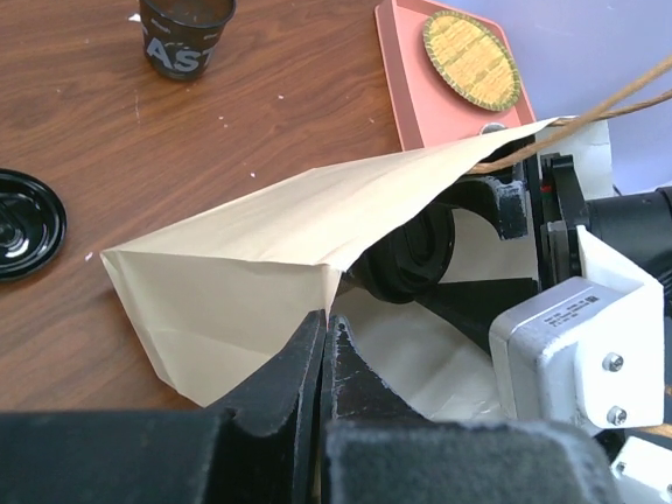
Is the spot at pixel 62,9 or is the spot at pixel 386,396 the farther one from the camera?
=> The spot at pixel 62,9
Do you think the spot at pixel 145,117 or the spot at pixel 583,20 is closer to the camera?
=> The spot at pixel 145,117
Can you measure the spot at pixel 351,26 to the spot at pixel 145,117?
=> 33.6 cm
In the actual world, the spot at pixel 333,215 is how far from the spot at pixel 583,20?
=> 68.5 cm
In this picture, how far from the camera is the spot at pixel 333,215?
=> 18.1 cm
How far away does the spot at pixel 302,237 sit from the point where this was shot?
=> 17.1 cm
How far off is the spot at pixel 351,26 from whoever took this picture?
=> 63.6 cm
